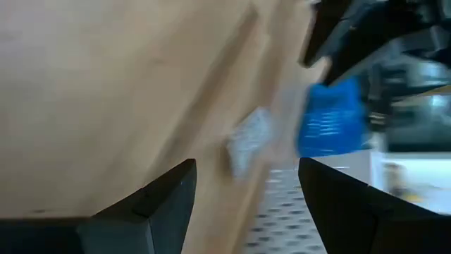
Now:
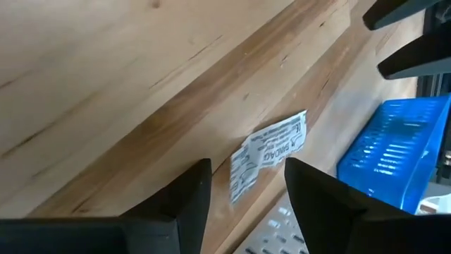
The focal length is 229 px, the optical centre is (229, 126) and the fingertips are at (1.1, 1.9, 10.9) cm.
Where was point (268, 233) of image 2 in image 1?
[274, 189]
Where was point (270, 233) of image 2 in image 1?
[275, 189]
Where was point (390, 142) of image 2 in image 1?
[324, 113]
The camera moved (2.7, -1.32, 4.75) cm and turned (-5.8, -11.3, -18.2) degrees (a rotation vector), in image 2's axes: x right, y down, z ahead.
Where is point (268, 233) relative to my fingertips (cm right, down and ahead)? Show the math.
Same point in image 1: (274, 189)
Lens distortion: small
With the camera's turn undone = (274, 189) rotated by (5.8, 11.3, 18.2) degrees = (301, 186)
Parallax in y = 186 - 233 = -47 px
Pixels from centre = 186 - 126 = 60 px
Depth = (focal length * move down - pixels from centre * move ahead) / parallax = (229 * (-1.32) - 60 * 4.75) / (-47) = (-302.28 - 285) / (-47) = -587.28 / (-47) = 12.5 cm
Right of the camera = (x - centre x) * depth / focal length = (268 - 229) * 12.5 / 229 = 2.1 cm
Down from the camera = (y - centre y) * depth / focal length = (233 - 126) * 12.5 / 229 = 5.8 cm
From the fingertips = (right, down, depth) - fingertips = (2.1, 5.8, 12.5) - (1.1, 1.9, 10.9) = (1.0, 3.9, 1.6) cm
Between the fingers? no
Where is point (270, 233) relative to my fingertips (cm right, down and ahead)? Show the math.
Same point in image 1: (275, 189)
Lens distortion: small
With the camera's turn undone = (275, 189) rotated by (5.8, 11.3, 18.2) degrees = (302, 186)
Parallax in y = 186 - 233 = -47 px
Pixels from centre = 186 - 126 = 60 px
Depth = (focal length * move down - pixels from centre * move ahead) / parallax = (229 * (-1.32) - 60 * 4.75) / (-47) = (-302.28 - 285) / (-47) = -587.28 / (-47) = 12.5 cm
Right of the camera = (x - centre x) * depth / focal length = (270 - 229) * 12.5 / 229 = 2.2 cm
Down from the camera = (y - centre y) * depth / focal length = (233 - 126) * 12.5 / 229 = 5.8 cm
From the fingertips = (right, down, depth) - fingertips = (2.2, 5.8, 12.5) - (1.1, 1.9, 10.9) = (1.1, 3.9, 1.6) cm
Between the fingers? no
